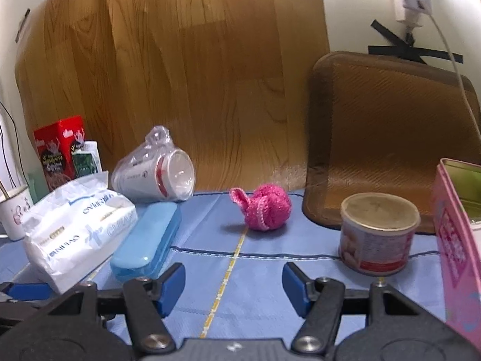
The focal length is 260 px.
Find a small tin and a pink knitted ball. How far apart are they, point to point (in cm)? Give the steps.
Small tin: pixel (377, 237), depth ≈ 20.3 cm
Pink knitted ball: pixel (267, 206), depth ≈ 30.3 cm
Gap in the image plane ≈ 9.3 cm
Depth gap = 30.3 - 20.3 = 10.0 cm
Distance = √(gap in the image plane² + depth gap²) = √(9.3² + 10.0²) = 13.7 cm
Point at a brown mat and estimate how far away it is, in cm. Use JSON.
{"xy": [394, 130], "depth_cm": 35.9}
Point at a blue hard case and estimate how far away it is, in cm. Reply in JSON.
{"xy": [148, 242], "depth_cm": 26.4}
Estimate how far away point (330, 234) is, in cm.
29.6
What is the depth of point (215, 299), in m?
0.226
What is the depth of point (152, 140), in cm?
46.6
